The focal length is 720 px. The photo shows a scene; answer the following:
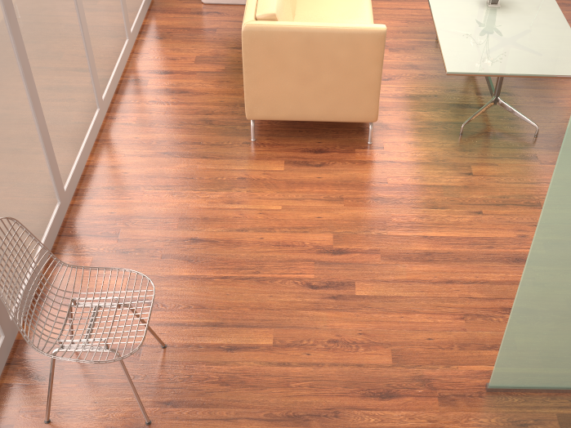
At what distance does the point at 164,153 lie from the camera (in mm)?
4809

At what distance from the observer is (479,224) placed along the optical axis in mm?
4230

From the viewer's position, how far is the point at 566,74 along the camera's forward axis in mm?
4479

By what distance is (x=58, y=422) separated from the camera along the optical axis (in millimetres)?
3164

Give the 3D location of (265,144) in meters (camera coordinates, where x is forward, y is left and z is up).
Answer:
(4.89, 0.13, 0.45)

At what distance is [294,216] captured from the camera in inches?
169

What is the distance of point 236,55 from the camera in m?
5.87

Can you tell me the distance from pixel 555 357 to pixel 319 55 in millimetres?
2349

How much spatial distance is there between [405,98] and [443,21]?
600 millimetres

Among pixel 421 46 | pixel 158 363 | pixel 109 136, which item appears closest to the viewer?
pixel 158 363

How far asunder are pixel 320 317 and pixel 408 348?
48cm

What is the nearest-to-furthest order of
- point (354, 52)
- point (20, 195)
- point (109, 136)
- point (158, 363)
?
point (158, 363), point (20, 195), point (354, 52), point (109, 136)

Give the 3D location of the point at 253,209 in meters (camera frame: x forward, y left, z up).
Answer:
(4.35, 0.19, 0.02)

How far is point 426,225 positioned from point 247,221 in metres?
1.05

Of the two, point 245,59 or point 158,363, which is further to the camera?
point 245,59

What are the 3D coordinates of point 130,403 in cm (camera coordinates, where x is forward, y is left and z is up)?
(324, 71, -86)

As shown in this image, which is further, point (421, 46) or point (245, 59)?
point (421, 46)

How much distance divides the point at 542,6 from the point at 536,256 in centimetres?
313

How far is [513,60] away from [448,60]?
41 cm

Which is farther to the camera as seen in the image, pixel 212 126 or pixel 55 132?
pixel 212 126

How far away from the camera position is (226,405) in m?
3.22

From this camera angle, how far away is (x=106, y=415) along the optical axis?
319cm

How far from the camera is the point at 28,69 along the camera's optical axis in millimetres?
3784
